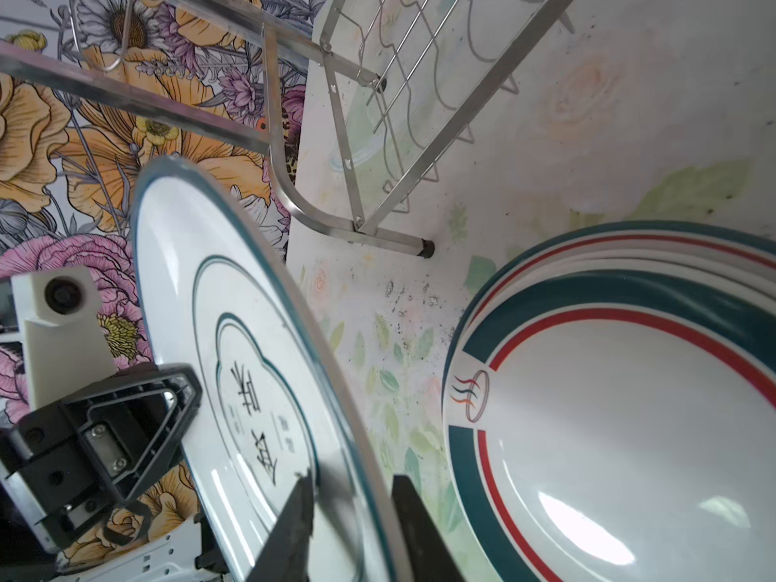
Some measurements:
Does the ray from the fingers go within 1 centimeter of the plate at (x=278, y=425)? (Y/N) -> N
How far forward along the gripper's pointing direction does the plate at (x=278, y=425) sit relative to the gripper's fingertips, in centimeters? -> Around 1.9 centimeters to go.
